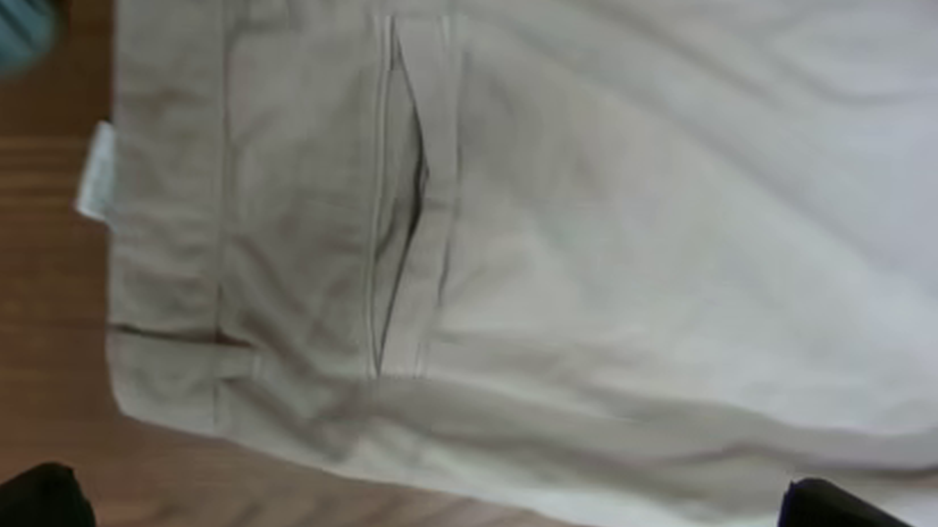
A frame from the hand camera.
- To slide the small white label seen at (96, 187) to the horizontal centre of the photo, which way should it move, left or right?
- Right.
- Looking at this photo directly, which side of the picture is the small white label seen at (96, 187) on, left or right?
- Left.
